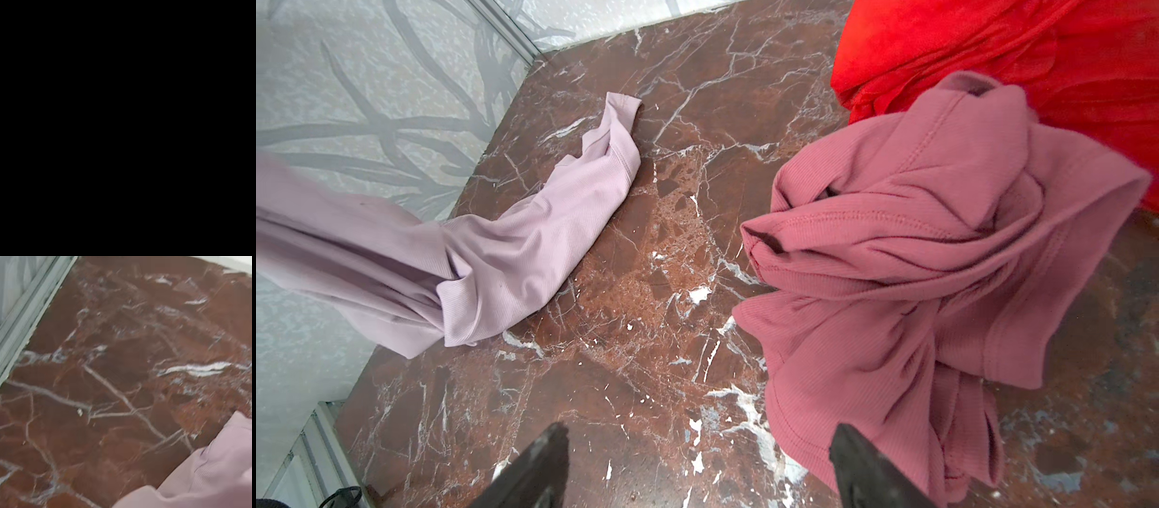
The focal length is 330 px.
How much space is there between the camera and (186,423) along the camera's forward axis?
405mm

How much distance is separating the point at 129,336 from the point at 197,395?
123 millimetres

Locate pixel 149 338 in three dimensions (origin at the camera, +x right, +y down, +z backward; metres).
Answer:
(0.036, -0.053, -0.476)

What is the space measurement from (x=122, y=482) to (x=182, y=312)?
244 millimetres

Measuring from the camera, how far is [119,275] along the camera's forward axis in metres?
0.54

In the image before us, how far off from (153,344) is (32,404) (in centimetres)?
16.2

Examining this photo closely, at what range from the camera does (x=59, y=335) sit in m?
0.49

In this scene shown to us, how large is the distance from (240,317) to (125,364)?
0.588 feet

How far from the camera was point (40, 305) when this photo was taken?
52.7 cm

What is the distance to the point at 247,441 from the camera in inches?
14.49

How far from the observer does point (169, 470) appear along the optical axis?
377 millimetres

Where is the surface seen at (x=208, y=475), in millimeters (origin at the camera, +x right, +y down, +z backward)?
(89, 96, -349)

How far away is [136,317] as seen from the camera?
49.7 centimetres

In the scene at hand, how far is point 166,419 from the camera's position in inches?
16.18

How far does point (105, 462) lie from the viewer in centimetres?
39.4

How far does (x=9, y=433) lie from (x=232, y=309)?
1.076 ft

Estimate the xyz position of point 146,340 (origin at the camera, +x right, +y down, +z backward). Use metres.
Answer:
(0.032, -0.051, -0.476)
